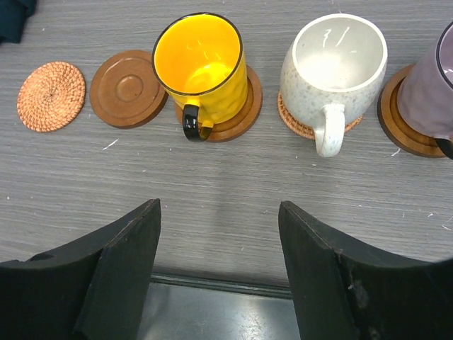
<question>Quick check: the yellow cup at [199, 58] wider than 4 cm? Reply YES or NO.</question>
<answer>YES</answer>
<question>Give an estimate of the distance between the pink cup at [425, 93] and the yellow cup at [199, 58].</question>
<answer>23.2 cm</answer>
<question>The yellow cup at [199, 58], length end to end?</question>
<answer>11.2 cm</answer>
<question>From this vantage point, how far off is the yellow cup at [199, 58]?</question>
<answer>32.5 cm</answer>
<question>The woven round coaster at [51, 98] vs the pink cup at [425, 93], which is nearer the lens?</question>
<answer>The pink cup</answer>
